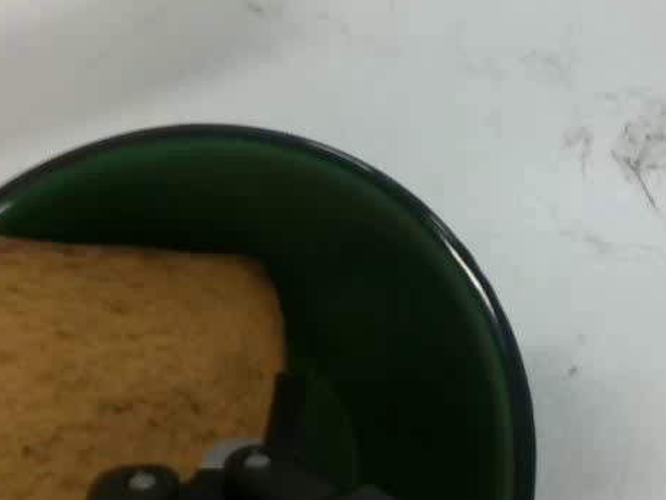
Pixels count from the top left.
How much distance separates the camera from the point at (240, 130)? 215 millimeters
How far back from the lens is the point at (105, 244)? 224 millimeters
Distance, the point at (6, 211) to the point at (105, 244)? 25 millimeters
